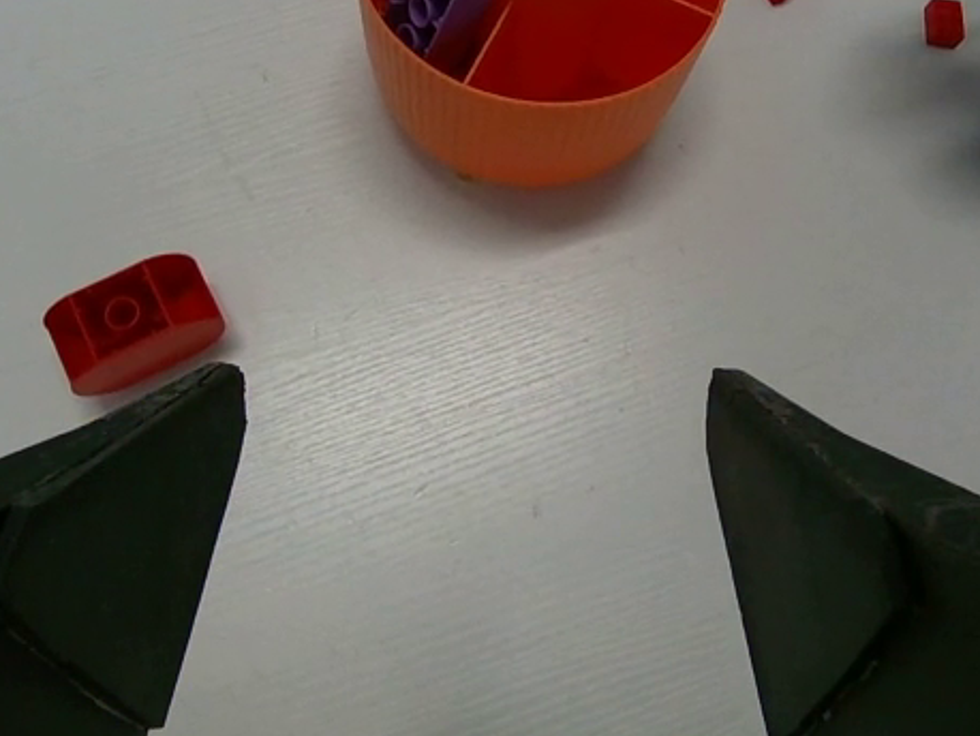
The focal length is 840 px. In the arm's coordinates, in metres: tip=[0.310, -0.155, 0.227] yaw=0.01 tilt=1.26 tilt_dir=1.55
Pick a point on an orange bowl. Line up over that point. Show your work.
Orange bowl: at (576, 60)
Going straight down, the gripper lands at: (438, 518)
Error right in the picture: about 0.051 m
Error up in the picture: about 0.183 m
Picture right, in the arm's axes = (cos(yaw), sin(yaw)) = (cos(0.01), sin(0.01)) = (1.000, 0.010)
Picture up, in the arm's axes = (-sin(yaw), cos(yaw)) = (-0.010, 1.000)
Move = error right * picture right + error up * picture up = 0.051 * (1.000, 0.010) + 0.183 * (-0.010, 1.000) = (0.049, 0.184) m
New position = tip + move = (0.310, -0.155) + (0.049, 0.184) = (0.359, 0.029) m
Distance to move = sqrt(0.049^2 + 0.184^2) = 0.190 m
Already lined up (within 0.02 m)? 0.190 >= 0.02, so no
